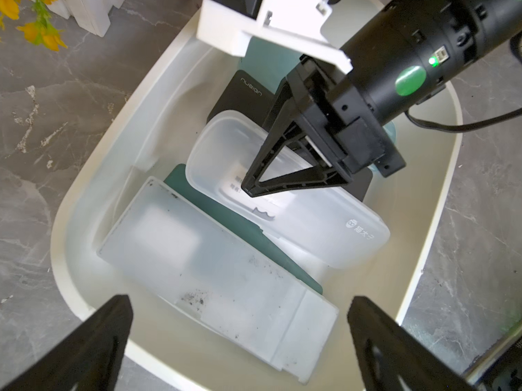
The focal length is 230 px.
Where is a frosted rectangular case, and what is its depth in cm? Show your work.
Pixel: (207, 274)
Endpoints: (122, 213), (319, 353)
Size in the image = √((319 − 122)² + (353 − 213)²) = 242 px
True size ≈ 21.0 cm
Depth = focal length × true size / size in the image = 230 × 21.0 / 242 = 20.0 cm
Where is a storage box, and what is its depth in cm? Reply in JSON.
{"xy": [96, 192], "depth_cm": 16.9}
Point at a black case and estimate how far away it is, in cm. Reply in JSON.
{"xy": [236, 96], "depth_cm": 24.4}
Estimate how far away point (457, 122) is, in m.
0.25
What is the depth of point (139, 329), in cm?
16.2
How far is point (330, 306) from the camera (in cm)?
21.9
